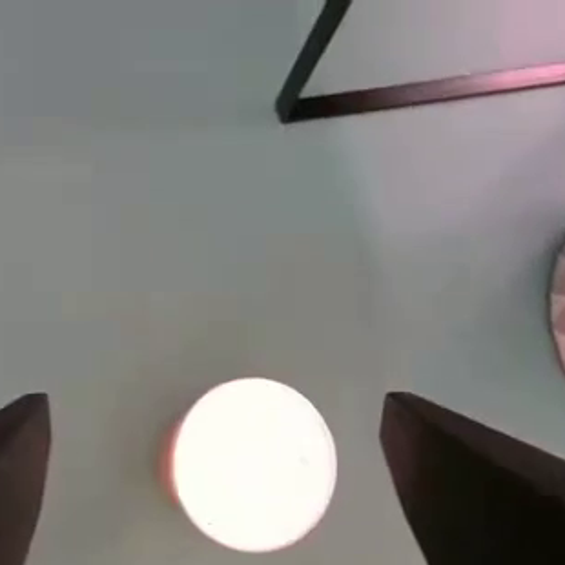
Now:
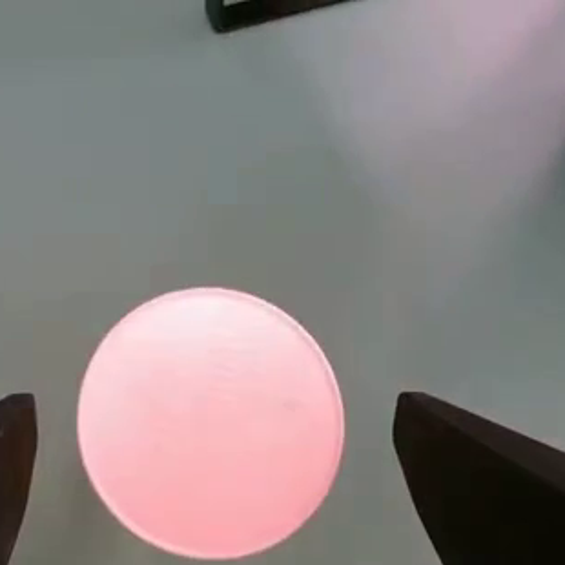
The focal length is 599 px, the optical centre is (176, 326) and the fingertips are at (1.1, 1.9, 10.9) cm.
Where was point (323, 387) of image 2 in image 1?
[324, 448]
